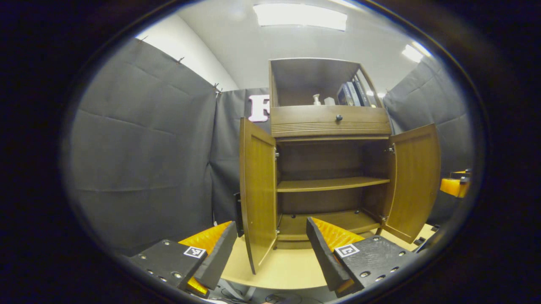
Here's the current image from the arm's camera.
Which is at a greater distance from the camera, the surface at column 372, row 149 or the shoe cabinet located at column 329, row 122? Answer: the surface at column 372, row 149
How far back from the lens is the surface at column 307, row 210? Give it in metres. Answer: 0.91 m
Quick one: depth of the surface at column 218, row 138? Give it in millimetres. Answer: 1274 mm
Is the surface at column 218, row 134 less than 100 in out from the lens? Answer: yes
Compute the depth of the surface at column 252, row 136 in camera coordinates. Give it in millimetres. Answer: 358 mm
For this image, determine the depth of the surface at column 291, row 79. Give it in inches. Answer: 37 in
